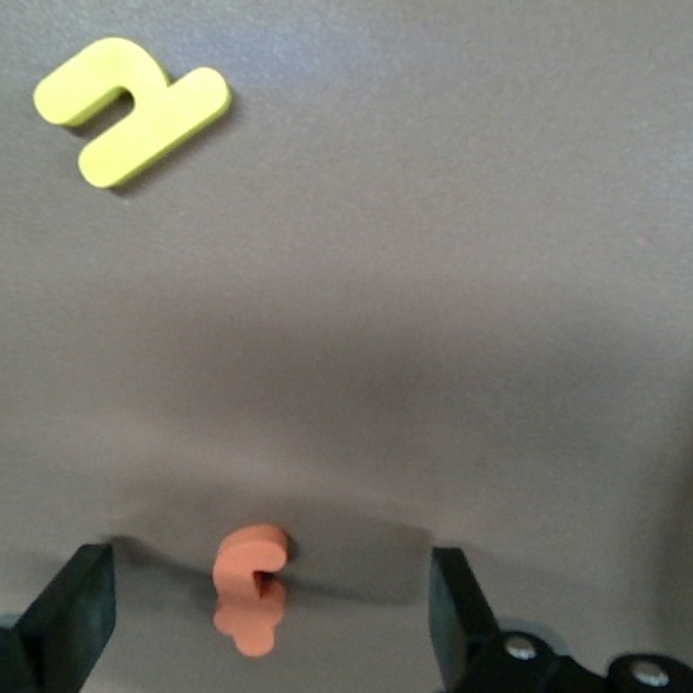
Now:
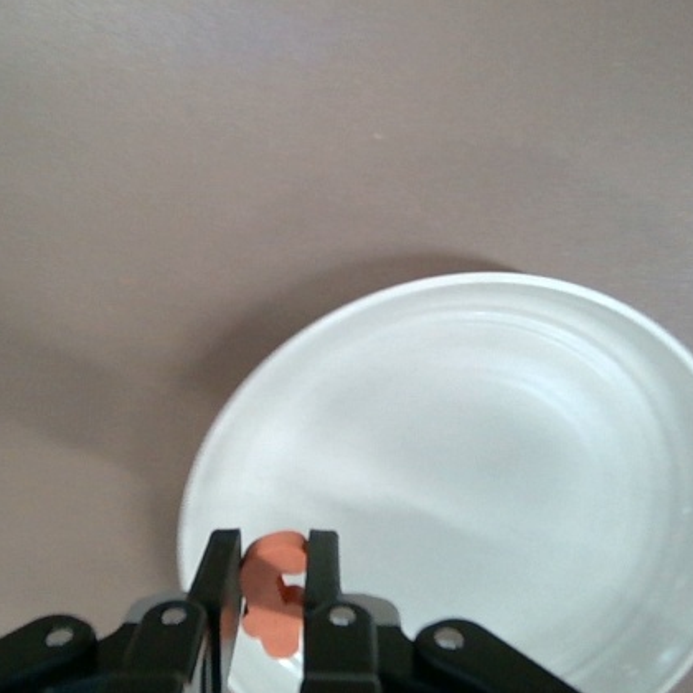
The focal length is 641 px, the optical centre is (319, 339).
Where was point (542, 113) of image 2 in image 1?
out of view
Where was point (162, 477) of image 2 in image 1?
[681, 545]
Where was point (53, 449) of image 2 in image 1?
[516, 522]
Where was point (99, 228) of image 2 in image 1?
[602, 164]
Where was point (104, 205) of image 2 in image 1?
[611, 125]
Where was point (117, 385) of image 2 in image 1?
[620, 412]
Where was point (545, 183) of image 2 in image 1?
out of view
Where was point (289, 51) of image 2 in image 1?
out of view
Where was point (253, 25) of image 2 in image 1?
out of view
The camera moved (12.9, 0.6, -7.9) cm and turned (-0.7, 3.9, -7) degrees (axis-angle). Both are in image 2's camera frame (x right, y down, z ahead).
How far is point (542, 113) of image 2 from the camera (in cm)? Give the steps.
In image 1: out of view, so can't triangulate
Depth by eye: about 21.1 cm
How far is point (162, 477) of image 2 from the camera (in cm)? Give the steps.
In image 1: (681, 545)
Lens distortion: small
Without the rotation = (681, 545) rotated by (0.7, -3.9, 7) degrees = (598, 568)
Parallax in x = 598 - 162 = 436 px
Pixels from centre = 598 - 319 = 279 px
Depth = (focal length * move right - pixels from centre * move ahead) / parallax = (641 * 12.9 - 279 * (-7.9)) / 436 = (8268.9 - (-2204.1)) / 436 = 10473 / 436 = 24.0 cm
